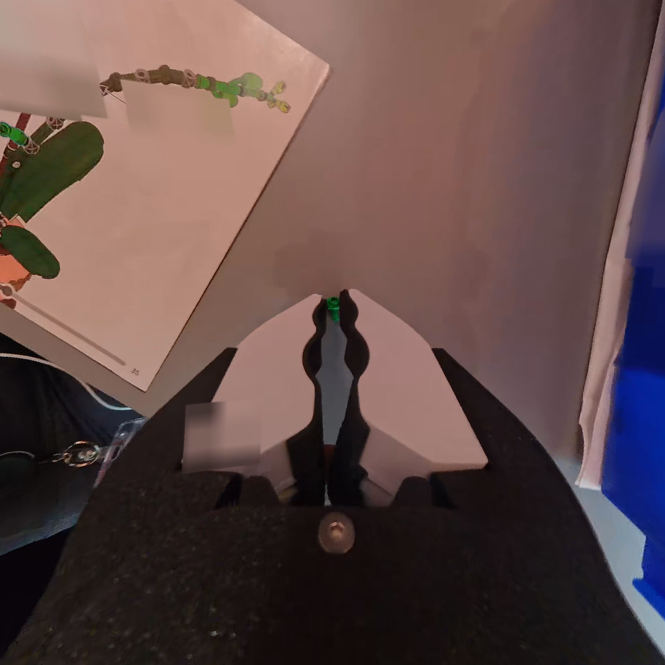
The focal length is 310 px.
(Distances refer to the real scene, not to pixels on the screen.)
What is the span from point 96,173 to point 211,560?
0.177 meters

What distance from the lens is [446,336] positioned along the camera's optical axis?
0.151m

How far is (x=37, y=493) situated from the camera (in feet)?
0.884

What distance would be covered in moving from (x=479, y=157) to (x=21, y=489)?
15.63 inches

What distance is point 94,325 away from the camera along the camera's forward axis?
16.0cm

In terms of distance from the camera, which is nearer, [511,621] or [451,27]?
[511,621]

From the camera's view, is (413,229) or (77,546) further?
(413,229)

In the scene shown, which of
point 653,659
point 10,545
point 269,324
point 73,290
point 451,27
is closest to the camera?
point 653,659

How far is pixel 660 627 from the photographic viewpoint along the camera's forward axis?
0.557ft

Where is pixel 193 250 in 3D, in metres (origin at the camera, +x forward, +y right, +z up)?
(0.151, -0.068, 0.041)

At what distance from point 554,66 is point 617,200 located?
0.217ft

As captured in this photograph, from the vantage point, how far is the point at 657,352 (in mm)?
116

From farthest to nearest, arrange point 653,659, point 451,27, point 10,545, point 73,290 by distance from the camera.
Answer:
point 10,545 → point 73,290 → point 451,27 → point 653,659

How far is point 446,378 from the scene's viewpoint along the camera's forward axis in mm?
84

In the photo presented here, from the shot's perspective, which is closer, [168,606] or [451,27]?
[168,606]

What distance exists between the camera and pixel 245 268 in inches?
5.95

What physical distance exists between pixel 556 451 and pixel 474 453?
5.09 inches

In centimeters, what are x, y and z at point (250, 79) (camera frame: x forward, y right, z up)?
(13.7, -3.7, 11.6)

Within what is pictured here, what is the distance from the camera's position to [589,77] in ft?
0.420

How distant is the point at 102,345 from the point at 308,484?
0.421 feet

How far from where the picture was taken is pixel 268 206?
0.478 feet

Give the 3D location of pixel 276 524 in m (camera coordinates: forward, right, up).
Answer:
(0.052, -0.009, -0.031)

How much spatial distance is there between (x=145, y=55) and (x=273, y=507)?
193 millimetres
